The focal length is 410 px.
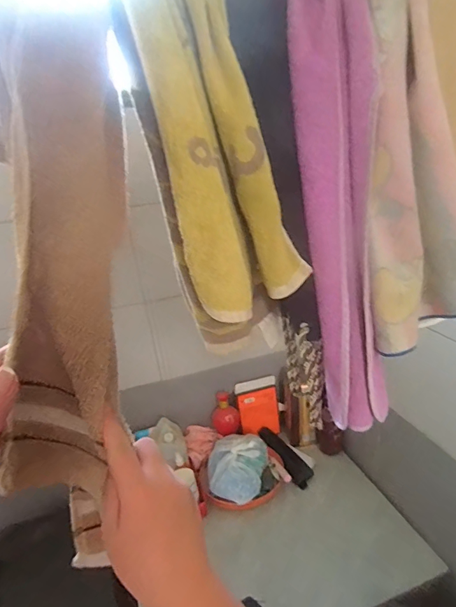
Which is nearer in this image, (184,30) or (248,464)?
(184,30)

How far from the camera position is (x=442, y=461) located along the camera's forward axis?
3.503ft

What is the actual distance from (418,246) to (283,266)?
0.161 m

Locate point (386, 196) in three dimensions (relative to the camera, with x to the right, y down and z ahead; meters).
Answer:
(0.172, -0.113, 0.444)

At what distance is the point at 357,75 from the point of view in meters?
0.396

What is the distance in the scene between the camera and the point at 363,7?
39.0cm

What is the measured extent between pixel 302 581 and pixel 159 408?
2.472 ft

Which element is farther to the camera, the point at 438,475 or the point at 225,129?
the point at 438,475

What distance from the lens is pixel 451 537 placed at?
99.9cm

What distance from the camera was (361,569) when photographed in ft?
3.433

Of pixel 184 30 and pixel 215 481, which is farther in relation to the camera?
pixel 215 481

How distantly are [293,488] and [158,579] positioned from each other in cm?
113.5

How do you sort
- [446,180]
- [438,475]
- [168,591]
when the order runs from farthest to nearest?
[438,475] > [446,180] > [168,591]

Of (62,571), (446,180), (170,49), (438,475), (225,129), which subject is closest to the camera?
(170,49)

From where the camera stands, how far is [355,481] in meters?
1.342

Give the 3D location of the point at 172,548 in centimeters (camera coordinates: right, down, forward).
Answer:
(-4.2, 18.7, 29.9)

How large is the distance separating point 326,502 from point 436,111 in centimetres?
119.6

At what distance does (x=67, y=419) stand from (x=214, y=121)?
0.295 m

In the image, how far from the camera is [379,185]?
44.1 cm

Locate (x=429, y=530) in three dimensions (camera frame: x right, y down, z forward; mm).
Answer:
(559, 631, 1049)

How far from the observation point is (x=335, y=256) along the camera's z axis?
0.433m

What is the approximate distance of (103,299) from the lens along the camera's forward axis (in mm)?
328

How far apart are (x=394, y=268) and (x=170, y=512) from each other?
33.5 cm
